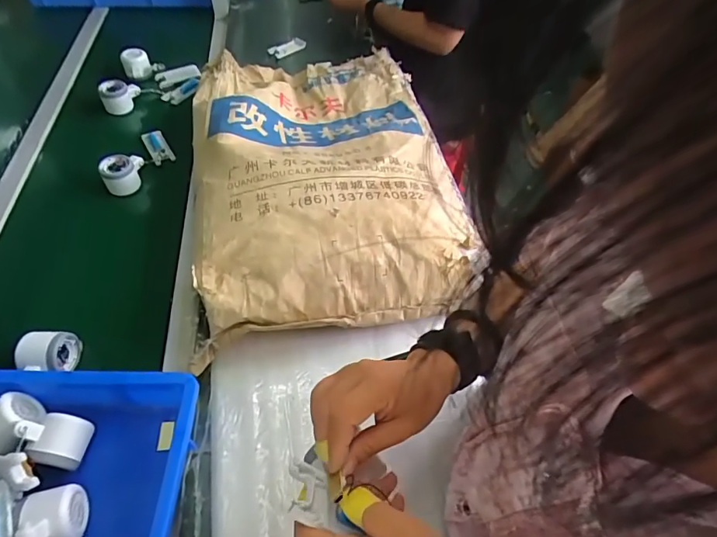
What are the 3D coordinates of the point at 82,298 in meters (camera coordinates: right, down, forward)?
(-0.567, 0.061, 0.911)

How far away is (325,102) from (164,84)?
39.2 centimetres

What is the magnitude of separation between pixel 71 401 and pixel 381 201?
1.606ft

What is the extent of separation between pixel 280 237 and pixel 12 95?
1.262 m

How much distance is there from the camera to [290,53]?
120.2 cm

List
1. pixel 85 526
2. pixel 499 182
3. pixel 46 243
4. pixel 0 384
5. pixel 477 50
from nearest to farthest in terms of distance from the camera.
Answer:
pixel 85 526 < pixel 0 384 < pixel 46 243 < pixel 477 50 < pixel 499 182

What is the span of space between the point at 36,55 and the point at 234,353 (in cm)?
122.8

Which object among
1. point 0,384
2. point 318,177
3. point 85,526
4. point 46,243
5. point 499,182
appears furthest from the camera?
point 499,182

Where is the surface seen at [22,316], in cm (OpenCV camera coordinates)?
(-67.0, 9.5, 88.1)

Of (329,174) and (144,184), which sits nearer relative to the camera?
(329,174)

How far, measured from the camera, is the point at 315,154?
2.515ft

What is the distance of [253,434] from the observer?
562 millimetres

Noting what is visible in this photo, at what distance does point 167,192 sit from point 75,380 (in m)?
0.462

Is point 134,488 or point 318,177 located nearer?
point 134,488

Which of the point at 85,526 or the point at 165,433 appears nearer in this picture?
the point at 85,526

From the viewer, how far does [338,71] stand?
1.040 metres

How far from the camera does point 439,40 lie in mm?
1099

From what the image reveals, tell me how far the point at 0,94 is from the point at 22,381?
121.8cm

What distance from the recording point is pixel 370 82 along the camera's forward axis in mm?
1026

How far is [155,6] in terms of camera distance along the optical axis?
4.068ft

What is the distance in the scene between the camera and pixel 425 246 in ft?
2.120

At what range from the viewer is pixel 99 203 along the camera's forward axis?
83.9 centimetres

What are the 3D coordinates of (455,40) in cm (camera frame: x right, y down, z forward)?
(24.4, -57.4, 111.4)
